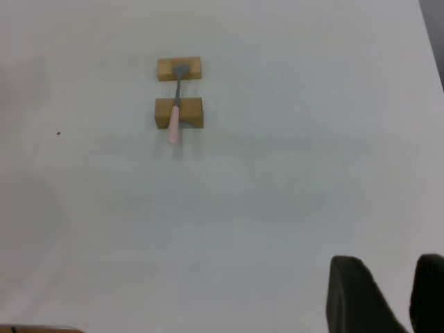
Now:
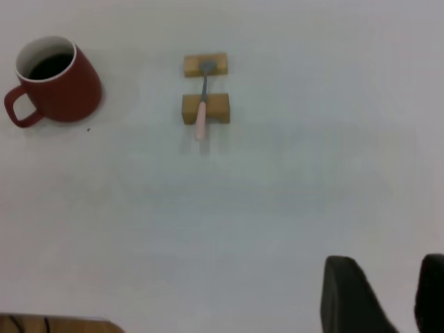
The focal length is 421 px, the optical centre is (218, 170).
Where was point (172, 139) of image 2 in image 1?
[144, 143]
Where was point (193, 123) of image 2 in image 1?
[166, 127]
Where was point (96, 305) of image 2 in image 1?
[64, 314]
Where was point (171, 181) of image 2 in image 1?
[143, 186]
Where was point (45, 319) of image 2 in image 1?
[12, 327]
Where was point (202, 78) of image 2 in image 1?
[175, 82]
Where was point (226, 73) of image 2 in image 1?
[200, 77]
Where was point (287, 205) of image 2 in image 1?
[260, 210]
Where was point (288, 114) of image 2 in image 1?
[261, 119]
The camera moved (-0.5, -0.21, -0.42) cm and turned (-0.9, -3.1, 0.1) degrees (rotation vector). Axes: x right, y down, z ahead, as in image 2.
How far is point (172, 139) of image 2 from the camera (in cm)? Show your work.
Match in image 1: (144, 143)
Lens distortion: small
Corrected for the turn = (144, 143) rotated by (0.9, 3.1, -0.1) degrees = (167, 137)
Disparity in x = 167 - 172 = -5 px, too small to triangulate
Depth: about 57.1 cm
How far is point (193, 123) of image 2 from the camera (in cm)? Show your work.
Match in image 1: (166, 127)
Lens distortion: small
Corrected for the turn = (166, 127) rotated by (0.9, 3.1, -0.1) degrees = (189, 121)
Disparity in x = 189 - 193 = -4 px, too small to triangulate
Depth: about 57.5 cm
